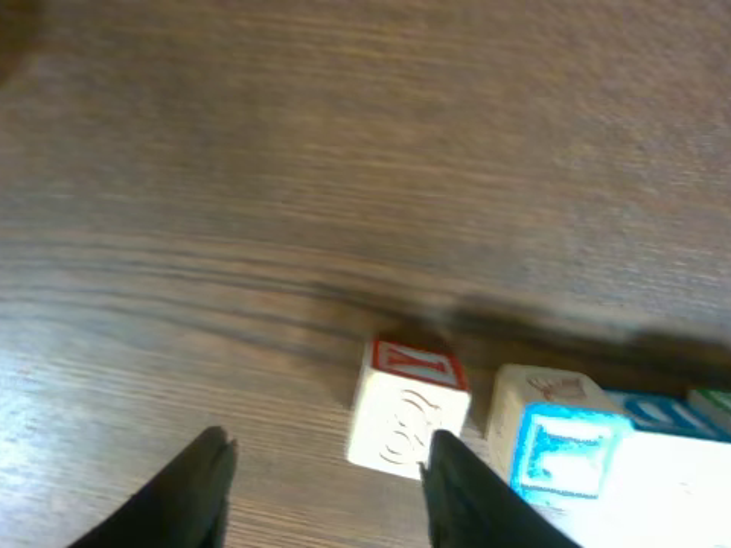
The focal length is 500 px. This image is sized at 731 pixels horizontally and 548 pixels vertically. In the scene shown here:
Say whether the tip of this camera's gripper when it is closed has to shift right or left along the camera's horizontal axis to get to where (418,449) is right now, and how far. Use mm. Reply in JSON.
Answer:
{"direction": "right", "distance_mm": 23}

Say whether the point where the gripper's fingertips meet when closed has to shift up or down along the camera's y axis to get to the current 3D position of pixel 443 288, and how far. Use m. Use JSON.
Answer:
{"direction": "up", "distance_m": 0.030}

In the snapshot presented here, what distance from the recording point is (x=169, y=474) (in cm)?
7.1

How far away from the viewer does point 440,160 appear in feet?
0.52

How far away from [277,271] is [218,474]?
0.292 ft

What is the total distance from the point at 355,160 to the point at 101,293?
0.332 feet

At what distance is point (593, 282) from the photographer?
16.3 cm

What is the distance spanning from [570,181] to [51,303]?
0.18m

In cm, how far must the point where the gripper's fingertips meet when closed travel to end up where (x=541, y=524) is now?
4.4

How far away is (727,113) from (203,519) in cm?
17.5

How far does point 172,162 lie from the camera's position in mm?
160

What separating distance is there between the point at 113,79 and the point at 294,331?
103 millimetres

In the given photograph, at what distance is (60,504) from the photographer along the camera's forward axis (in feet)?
0.61

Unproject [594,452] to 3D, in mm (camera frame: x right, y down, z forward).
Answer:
(65, 51, 147)

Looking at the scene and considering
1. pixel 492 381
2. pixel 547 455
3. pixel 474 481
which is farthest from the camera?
pixel 492 381

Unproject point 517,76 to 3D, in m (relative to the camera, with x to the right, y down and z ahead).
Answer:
(0.045, -0.059, 0.152)

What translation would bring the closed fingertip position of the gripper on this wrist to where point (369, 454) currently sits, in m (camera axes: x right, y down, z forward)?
(0.009, 0.020, 0.055)

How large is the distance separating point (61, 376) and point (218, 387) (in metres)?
0.06

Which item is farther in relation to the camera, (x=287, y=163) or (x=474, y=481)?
(x=287, y=163)

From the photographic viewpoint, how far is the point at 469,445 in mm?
175

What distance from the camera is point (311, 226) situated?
162 mm

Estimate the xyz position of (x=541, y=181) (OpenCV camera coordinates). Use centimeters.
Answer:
(5.4, -2.9, 15.7)

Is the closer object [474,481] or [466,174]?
[474,481]

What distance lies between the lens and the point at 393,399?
14.4cm

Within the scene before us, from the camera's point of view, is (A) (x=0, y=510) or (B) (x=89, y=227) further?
(A) (x=0, y=510)

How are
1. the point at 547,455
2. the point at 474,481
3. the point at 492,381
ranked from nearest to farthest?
the point at 474,481 < the point at 547,455 < the point at 492,381

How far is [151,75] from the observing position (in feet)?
0.51
